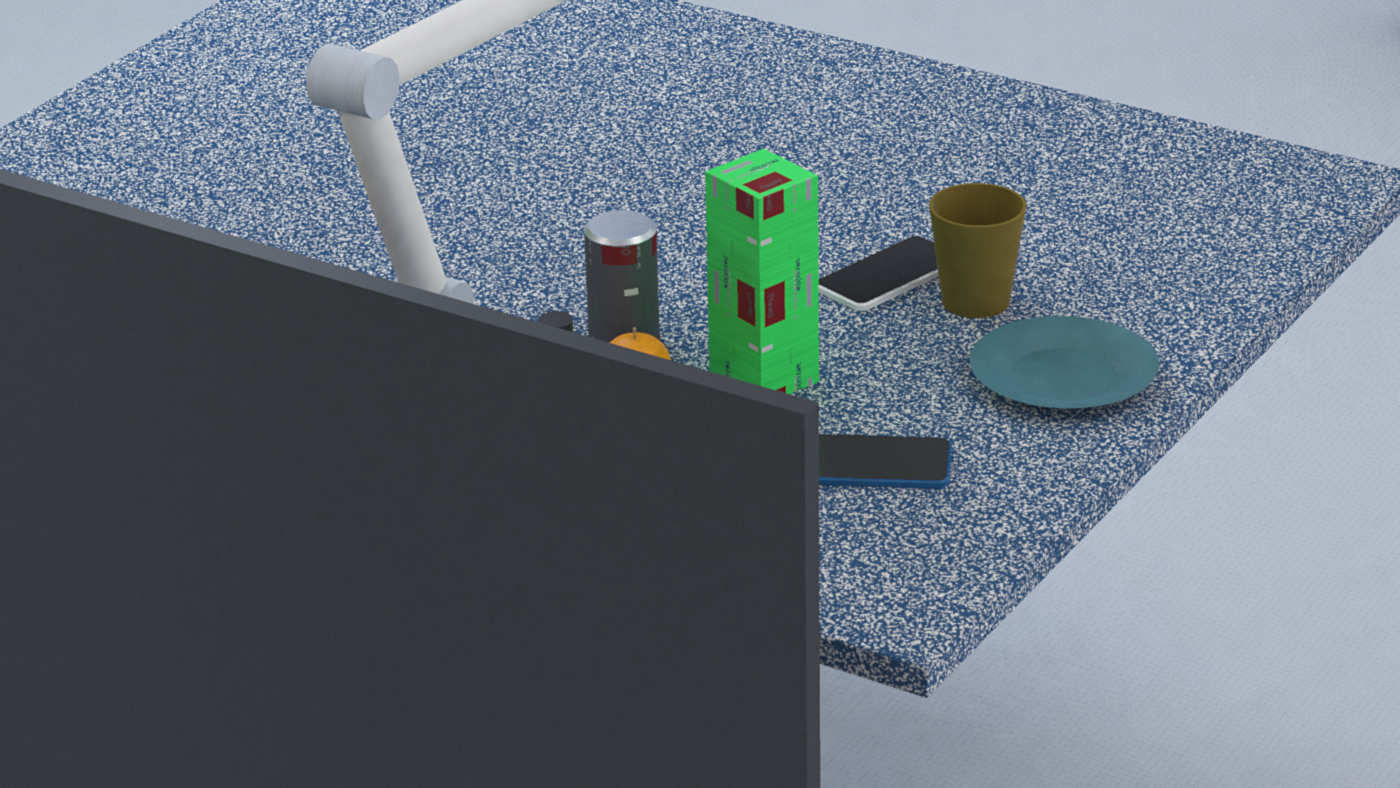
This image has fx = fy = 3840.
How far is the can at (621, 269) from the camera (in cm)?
349.7
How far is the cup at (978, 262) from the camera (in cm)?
363.9
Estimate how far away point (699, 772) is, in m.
2.947
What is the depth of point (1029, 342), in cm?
350.1
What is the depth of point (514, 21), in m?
3.363
